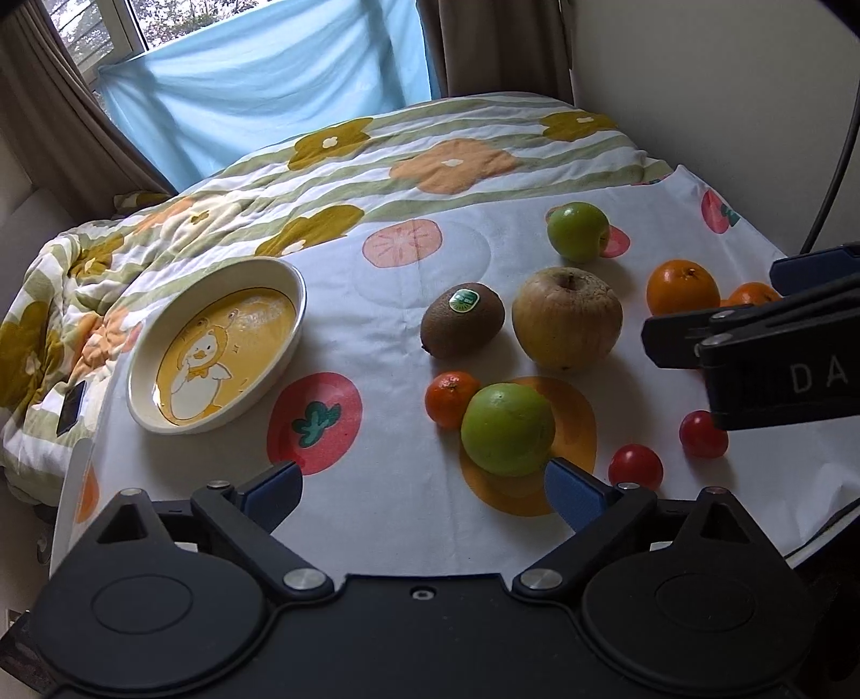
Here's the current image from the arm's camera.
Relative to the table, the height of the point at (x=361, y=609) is 16.8 centimeters.
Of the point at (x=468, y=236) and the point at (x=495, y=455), the point at (x=495, y=455) is higher.
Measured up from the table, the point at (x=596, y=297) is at 5.9 centimeters.
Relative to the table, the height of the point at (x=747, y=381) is 16.7 centimeters.
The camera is 23.1 centimeters above the table.
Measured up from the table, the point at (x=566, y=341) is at 4.4 centimeters.
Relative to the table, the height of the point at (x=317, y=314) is 0.0 centimeters.
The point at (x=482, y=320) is 2.7 centimeters above the table.
